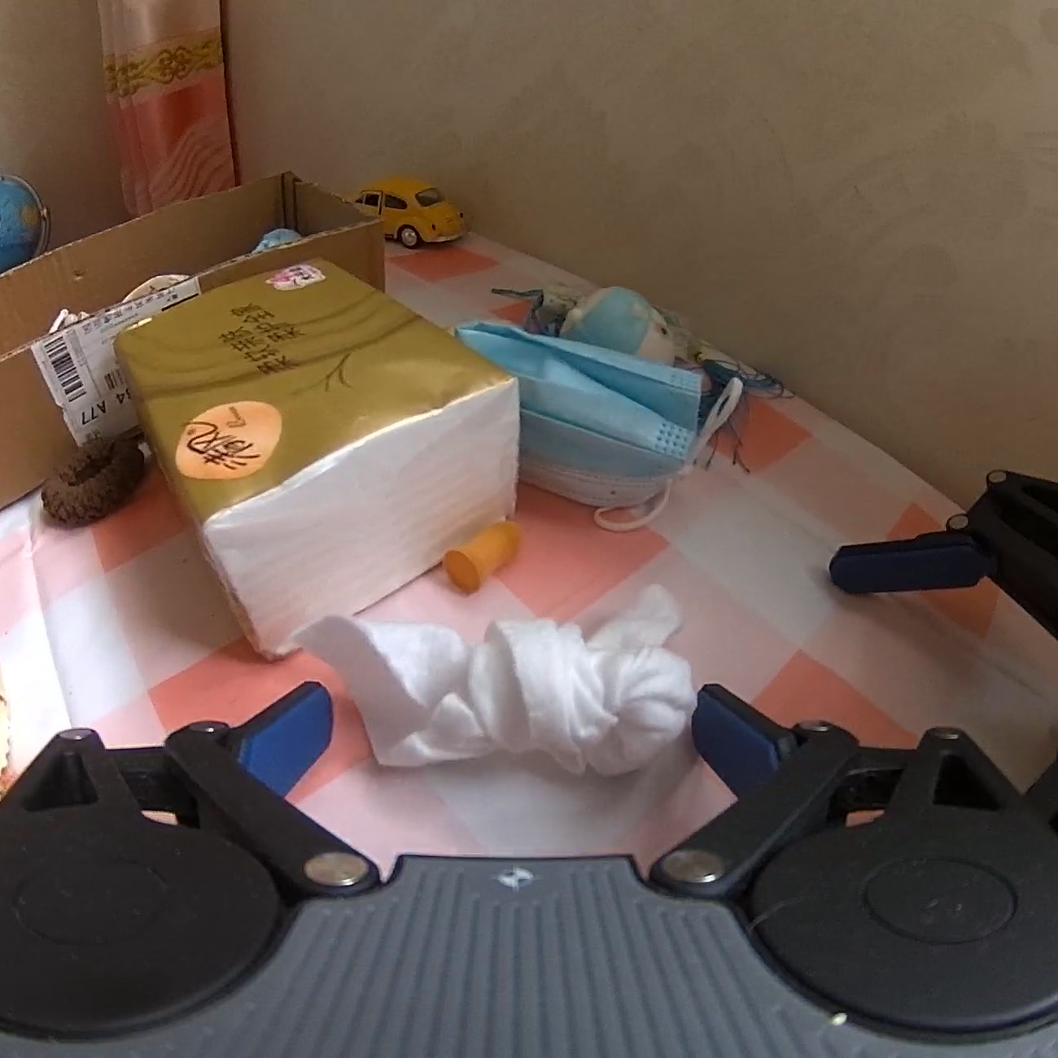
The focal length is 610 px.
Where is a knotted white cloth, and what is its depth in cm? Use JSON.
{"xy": [605, 703], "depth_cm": 12.5}
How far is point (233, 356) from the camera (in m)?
0.167
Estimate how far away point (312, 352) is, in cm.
16.8
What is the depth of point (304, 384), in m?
0.157
